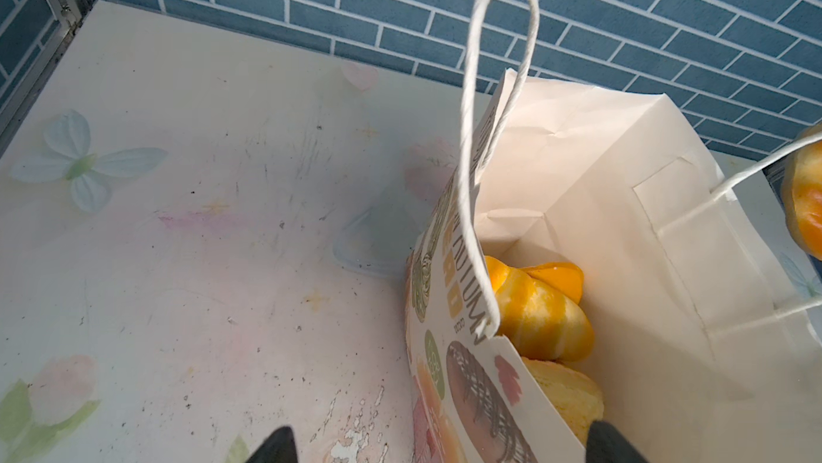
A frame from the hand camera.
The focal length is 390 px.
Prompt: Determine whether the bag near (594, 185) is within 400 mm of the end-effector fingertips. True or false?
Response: True.

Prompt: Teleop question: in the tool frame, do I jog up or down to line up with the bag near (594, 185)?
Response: Down.

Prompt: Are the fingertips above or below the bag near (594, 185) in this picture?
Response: Below.

